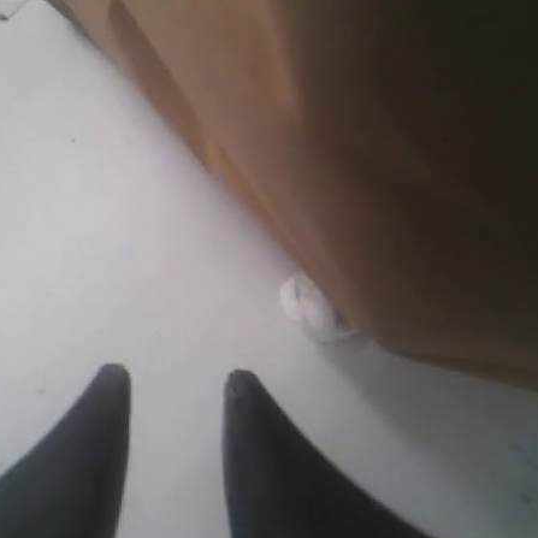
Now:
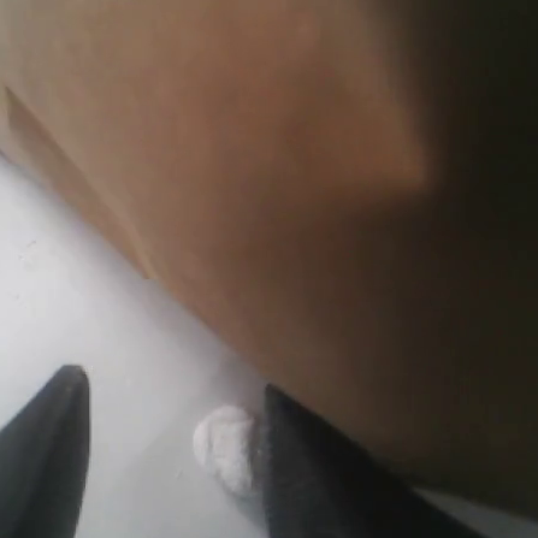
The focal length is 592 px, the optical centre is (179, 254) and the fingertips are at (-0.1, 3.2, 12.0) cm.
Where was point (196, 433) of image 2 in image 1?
[282, 290]
